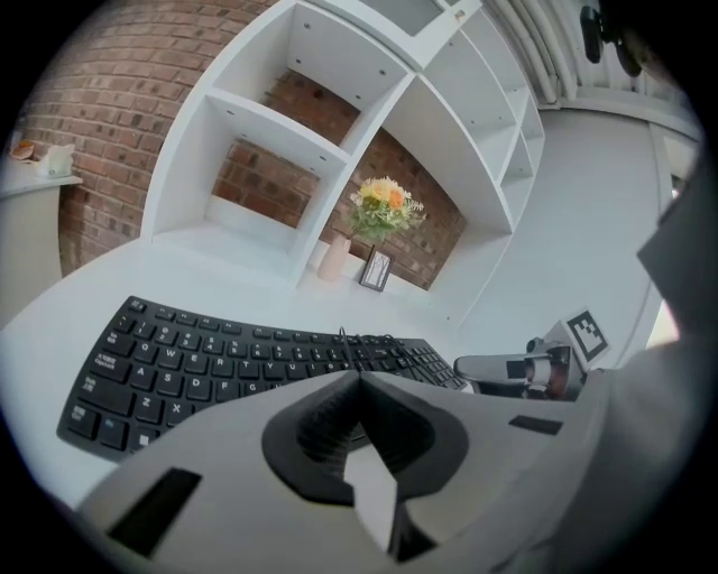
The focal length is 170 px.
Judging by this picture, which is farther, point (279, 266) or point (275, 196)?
point (275, 196)

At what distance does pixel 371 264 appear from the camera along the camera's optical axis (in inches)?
23.51

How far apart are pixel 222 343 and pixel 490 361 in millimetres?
243

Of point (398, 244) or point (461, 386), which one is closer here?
point (461, 386)

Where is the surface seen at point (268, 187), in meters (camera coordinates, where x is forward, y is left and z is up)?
(0.433, 0.271, 0.293)

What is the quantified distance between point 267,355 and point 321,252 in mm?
424

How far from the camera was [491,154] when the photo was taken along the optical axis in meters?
0.40

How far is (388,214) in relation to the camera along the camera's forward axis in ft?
1.02

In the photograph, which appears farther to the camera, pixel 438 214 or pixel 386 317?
pixel 438 214

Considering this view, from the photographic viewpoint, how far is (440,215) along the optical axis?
0.75 meters

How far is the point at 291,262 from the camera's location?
0.33 m

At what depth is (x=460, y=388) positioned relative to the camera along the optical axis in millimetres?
216

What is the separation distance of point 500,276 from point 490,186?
1.203 feet

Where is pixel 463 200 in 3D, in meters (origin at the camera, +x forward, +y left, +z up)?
(0.576, -0.423, 0.344)

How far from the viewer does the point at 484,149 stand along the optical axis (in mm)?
425

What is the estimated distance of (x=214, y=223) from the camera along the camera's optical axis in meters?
0.34

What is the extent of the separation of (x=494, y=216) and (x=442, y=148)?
36.1cm
